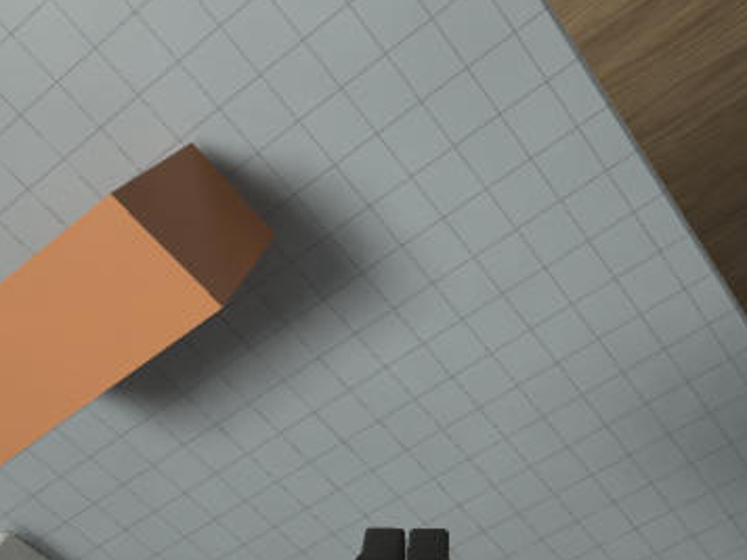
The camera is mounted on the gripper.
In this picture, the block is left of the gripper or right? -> The answer is left.
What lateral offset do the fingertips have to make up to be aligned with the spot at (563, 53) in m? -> Estimate: 0.042 metres to the right.
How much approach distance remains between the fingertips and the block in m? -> Estimated 0.062 metres.
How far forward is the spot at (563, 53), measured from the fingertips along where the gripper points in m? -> Approximately 0.118 metres.
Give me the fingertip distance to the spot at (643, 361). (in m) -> About 0.147 metres.
